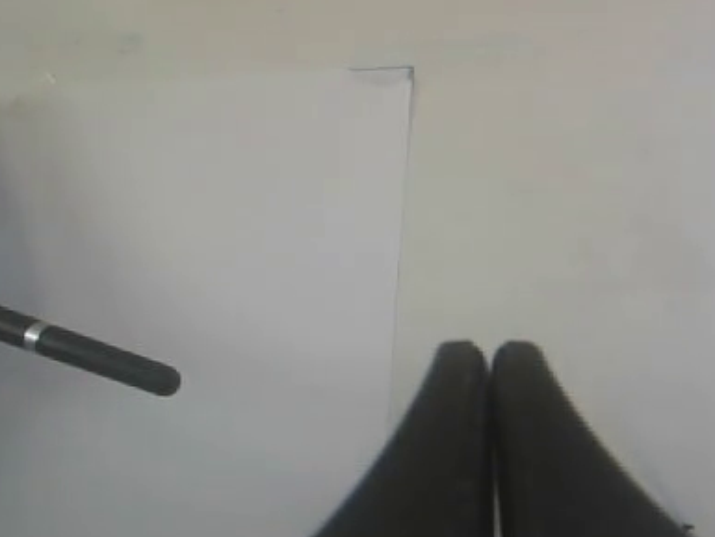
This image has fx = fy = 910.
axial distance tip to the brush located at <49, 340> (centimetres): 14.0
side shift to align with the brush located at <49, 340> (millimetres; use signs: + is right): -126
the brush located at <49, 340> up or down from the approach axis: down
